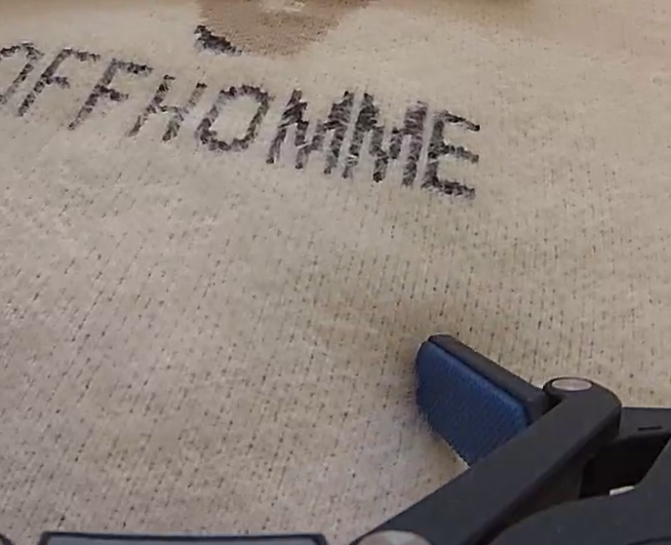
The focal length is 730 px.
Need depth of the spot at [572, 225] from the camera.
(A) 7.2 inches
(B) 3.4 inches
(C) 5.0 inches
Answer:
(A) 7.2 inches
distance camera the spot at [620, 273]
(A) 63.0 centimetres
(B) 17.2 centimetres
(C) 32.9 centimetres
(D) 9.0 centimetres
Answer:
(B) 17.2 centimetres
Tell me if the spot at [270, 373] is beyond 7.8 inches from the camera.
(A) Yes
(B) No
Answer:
(B) No
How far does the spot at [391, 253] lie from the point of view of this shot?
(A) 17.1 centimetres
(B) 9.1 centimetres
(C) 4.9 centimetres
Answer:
(A) 17.1 centimetres
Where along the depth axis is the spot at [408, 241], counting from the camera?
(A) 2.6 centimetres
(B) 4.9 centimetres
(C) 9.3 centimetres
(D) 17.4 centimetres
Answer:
(D) 17.4 centimetres
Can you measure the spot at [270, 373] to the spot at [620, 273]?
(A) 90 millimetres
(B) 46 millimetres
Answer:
(A) 90 millimetres
